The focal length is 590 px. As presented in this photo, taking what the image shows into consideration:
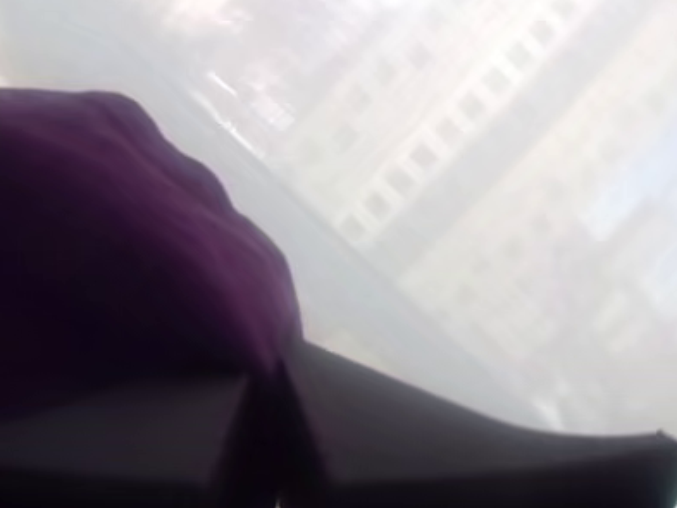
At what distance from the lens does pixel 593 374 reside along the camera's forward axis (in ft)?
2.015

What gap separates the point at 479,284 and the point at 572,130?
0.181 meters

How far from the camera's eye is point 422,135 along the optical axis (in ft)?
1.812

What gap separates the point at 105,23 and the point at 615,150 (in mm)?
531

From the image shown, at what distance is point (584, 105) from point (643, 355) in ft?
0.940

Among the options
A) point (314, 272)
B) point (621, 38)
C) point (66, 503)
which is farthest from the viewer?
point (314, 272)

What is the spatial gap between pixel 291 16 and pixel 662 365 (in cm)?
55.1

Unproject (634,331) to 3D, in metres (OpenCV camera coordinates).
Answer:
(0.326, 0.091, 0.590)

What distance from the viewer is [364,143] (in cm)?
56.3

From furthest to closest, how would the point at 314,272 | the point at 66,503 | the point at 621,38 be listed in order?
the point at 314,272, the point at 621,38, the point at 66,503

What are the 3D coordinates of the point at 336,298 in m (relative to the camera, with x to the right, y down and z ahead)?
(-0.001, 0.047, 0.622)

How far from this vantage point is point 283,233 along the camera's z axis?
1.980 ft

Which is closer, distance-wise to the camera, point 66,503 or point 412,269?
point 66,503

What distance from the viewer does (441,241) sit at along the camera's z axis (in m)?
0.587

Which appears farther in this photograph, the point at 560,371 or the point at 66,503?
the point at 560,371

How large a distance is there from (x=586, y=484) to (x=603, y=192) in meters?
0.567

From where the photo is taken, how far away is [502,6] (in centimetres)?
49.9

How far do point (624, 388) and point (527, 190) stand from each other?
26.8 cm

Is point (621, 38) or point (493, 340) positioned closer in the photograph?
point (621, 38)

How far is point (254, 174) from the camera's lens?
1.922 ft

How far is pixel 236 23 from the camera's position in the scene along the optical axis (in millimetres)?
532

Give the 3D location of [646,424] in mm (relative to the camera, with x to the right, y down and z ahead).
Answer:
(375, 211, 626)

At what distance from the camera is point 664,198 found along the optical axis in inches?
21.18
